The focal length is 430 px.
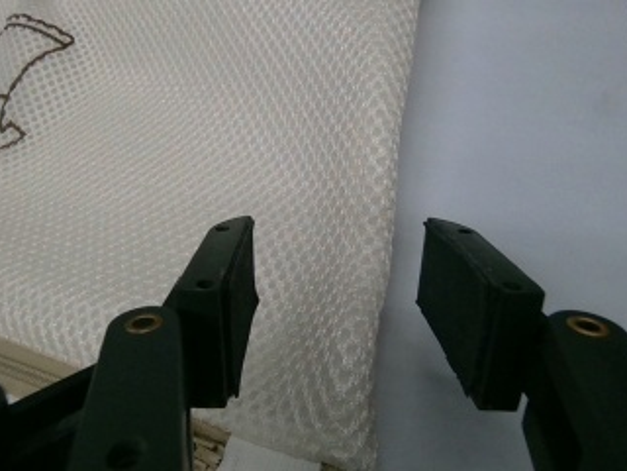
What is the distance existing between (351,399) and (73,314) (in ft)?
0.318

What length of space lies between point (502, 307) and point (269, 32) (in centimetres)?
16.1

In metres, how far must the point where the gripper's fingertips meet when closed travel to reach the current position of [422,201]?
0.047

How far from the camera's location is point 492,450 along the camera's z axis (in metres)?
0.107

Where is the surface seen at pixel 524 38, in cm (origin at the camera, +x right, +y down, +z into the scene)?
(8.4, -7.9, 17.2)

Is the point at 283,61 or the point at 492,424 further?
the point at 283,61

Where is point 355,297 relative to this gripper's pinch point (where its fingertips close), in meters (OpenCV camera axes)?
(0.007, 0.011, 0.011)

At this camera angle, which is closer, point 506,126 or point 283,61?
point 506,126

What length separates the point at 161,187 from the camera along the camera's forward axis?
0.165 metres

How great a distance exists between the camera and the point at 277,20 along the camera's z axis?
0.186 meters

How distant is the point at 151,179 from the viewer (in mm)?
168

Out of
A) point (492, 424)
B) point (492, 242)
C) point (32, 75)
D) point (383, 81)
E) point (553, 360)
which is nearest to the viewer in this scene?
point (553, 360)

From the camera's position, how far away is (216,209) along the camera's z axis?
155 millimetres

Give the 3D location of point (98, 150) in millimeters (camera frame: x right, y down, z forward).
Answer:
(-94, -37, 182)

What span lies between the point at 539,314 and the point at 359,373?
0.052 metres

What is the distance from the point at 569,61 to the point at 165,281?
0.167 m

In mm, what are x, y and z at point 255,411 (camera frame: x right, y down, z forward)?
(-16, 47, 113)

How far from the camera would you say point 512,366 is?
7.5 cm

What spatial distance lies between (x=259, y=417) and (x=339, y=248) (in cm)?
5.5

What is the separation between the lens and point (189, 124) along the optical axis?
18.0cm

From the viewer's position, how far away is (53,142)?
0.621ft

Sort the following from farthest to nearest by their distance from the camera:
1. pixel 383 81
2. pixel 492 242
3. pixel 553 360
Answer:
pixel 383 81 > pixel 492 242 > pixel 553 360

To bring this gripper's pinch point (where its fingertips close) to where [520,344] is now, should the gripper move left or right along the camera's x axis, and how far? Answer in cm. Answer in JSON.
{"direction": "right", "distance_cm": 3.0}

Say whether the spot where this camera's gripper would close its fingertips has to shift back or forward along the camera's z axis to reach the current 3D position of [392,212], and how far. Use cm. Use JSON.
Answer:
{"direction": "forward", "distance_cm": 2.4}

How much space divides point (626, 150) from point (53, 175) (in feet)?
0.714

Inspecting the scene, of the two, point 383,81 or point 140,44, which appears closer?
point 383,81

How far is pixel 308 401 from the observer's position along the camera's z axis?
0.362ft
